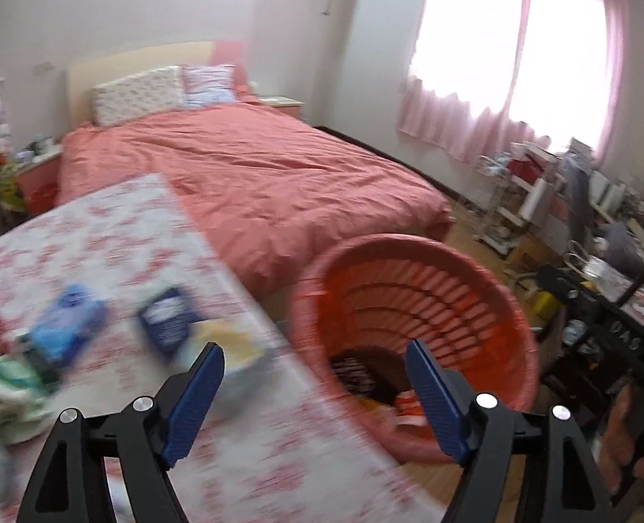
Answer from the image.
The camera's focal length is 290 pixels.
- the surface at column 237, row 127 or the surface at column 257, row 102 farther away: surface at column 257, row 102
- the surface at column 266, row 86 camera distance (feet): 7.8
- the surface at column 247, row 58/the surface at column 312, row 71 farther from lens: surface at column 312, row 71
